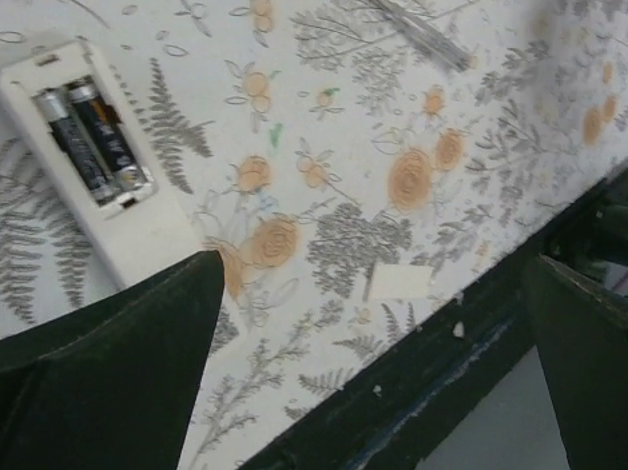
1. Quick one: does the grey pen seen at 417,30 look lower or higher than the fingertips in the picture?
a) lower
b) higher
b)
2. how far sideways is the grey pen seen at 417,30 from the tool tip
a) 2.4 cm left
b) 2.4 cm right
b)
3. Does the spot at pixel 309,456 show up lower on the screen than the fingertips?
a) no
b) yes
b)
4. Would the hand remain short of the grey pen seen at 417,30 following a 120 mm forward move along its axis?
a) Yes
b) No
a)
